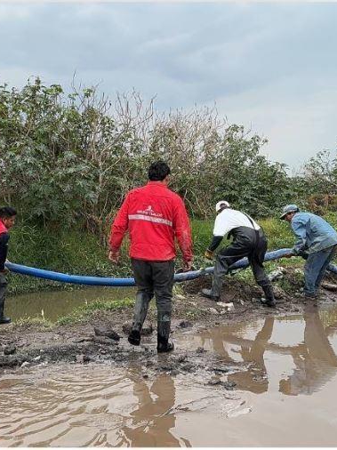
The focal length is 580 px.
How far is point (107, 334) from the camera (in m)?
6.500
